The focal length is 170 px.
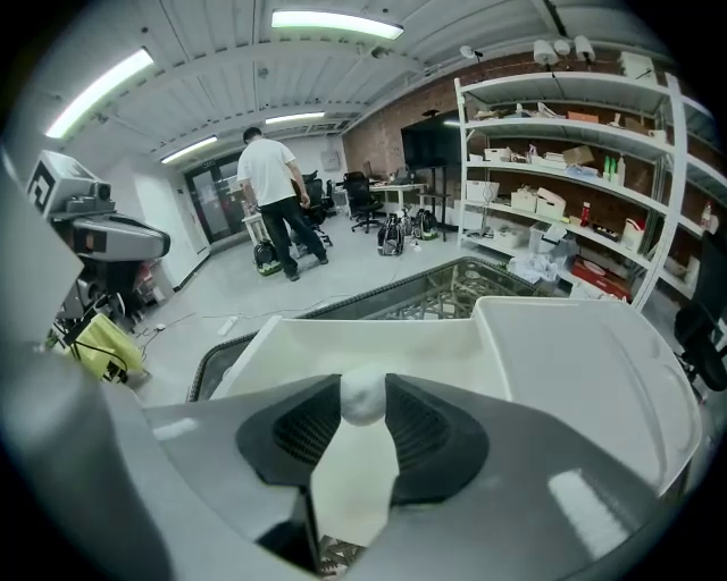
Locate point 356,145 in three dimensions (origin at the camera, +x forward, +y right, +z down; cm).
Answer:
(388.8, -21.6, -400.2)

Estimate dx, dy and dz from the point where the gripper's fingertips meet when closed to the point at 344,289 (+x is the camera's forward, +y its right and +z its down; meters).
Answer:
(1.500, -0.175, -0.058)

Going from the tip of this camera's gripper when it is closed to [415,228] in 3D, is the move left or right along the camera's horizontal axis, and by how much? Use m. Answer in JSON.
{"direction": "right", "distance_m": 0.769}

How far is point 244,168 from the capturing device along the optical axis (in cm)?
123.2

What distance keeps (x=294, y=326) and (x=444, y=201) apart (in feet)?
9.13

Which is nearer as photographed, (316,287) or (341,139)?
(316,287)

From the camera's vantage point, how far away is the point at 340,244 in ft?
8.73

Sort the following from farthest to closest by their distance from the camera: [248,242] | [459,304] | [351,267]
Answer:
[248,242], [351,267], [459,304]

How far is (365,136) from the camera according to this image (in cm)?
340.7

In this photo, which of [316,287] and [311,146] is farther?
[311,146]

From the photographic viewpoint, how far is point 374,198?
3899 millimetres

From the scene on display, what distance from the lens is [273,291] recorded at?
1.76 metres

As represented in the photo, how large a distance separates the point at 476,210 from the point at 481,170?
1.862ft

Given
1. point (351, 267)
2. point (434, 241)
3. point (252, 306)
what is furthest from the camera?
point (434, 241)

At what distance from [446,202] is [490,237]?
1.20 m

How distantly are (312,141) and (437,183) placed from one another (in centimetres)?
407.1

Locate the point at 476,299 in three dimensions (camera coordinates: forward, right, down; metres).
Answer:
(0.269, 0.198, 0.015)

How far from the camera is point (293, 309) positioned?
1.46 m

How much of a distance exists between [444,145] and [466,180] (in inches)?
27.04

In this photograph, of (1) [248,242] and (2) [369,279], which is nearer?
(2) [369,279]

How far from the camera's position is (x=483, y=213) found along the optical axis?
6.582 ft

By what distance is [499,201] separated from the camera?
4.710ft

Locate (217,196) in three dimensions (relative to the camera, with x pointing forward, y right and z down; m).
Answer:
(3.683, -4.245, -2.722)

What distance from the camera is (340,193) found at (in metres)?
4.72

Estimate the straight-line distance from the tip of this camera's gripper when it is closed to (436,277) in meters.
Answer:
0.29

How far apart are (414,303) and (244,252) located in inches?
160.28

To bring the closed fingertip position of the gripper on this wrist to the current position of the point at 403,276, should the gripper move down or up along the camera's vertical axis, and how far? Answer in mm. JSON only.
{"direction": "up", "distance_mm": 192}
